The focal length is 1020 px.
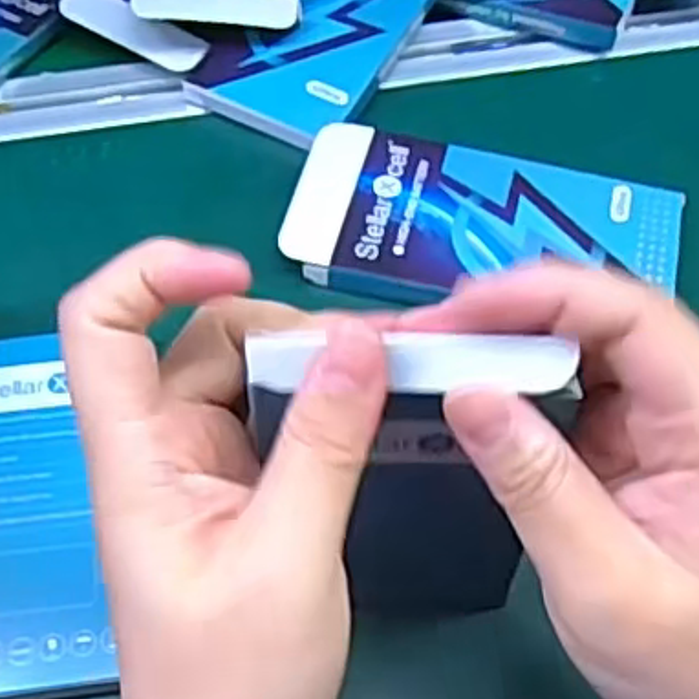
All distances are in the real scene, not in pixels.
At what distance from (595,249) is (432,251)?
0.210 ft

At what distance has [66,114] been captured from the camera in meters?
0.47

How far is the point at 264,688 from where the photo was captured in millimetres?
212

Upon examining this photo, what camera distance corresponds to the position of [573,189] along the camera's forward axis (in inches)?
16.71

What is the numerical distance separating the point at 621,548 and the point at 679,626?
0.80 inches

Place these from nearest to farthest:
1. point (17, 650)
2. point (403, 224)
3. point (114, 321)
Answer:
1. point (114, 321)
2. point (17, 650)
3. point (403, 224)

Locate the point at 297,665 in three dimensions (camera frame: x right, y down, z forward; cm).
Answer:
(-1.1, 6.6, 21.5)

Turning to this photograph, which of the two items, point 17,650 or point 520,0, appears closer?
point 17,650

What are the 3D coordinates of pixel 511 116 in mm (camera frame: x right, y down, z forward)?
(76, -110, 481)

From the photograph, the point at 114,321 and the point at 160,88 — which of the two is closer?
the point at 114,321

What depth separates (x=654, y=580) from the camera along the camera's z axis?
8.86 inches

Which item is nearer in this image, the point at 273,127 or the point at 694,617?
the point at 694,617

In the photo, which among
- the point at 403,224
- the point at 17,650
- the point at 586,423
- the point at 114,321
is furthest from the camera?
the point at 403,224

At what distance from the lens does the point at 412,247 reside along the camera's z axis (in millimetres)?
407

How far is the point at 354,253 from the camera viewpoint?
15.98 inches

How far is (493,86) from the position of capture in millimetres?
487

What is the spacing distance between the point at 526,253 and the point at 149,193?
0.541 feet

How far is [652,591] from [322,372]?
0.09 meters

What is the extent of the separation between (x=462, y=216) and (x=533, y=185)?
3.5cm

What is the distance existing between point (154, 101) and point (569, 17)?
200 mm

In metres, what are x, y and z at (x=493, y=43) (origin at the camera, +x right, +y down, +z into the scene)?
(0.070, -0.150, 0.499)

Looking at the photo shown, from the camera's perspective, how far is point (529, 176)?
1.404 ft

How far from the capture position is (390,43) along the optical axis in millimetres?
467
